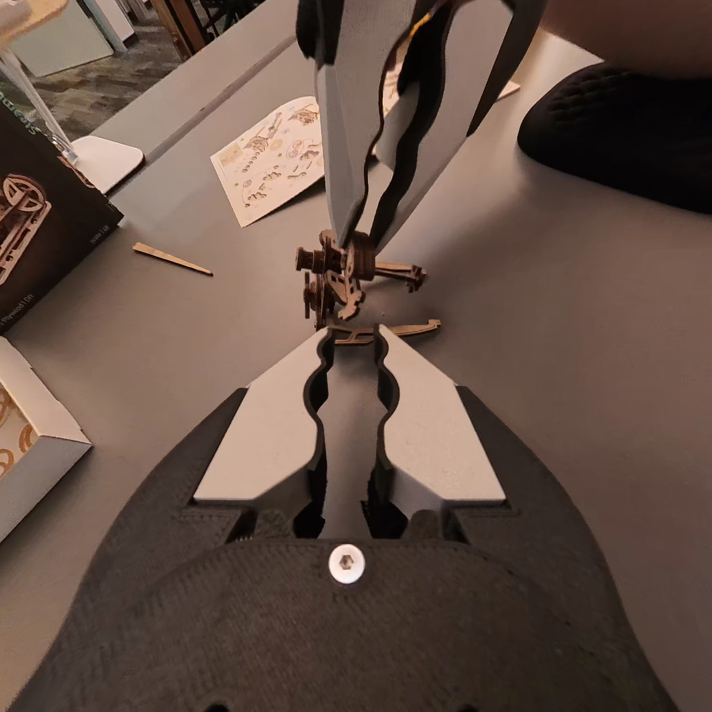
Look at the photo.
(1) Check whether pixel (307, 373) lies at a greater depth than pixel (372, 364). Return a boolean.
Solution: false
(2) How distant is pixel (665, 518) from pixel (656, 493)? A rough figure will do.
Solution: About 1 centimetre apart.
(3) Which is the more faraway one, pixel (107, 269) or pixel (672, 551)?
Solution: My answer is pixel (107, 269).
